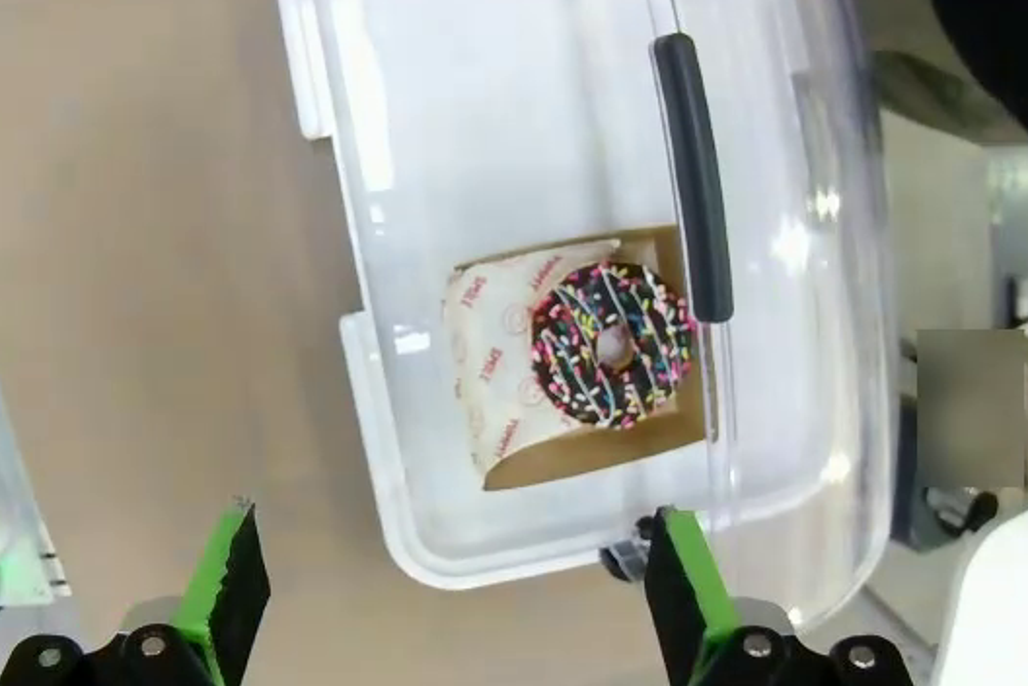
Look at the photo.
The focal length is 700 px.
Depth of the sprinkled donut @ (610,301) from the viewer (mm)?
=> 368 millimeters
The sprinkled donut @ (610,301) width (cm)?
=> 8.9 centimeters
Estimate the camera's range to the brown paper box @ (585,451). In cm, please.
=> 40.2 centimeters
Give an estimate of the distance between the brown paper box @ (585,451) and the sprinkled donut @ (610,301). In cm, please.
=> 9.3 centimeters
